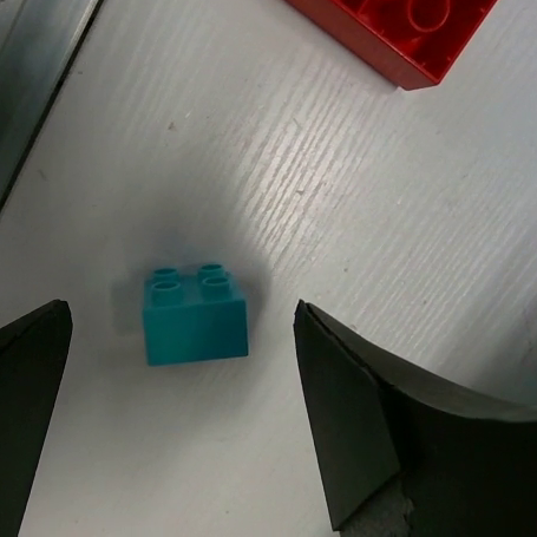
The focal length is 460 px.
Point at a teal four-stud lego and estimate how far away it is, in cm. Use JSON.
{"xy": [194, 312], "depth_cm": 13.9}
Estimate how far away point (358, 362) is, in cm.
9.5
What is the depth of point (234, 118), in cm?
15.7
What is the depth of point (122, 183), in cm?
15.9
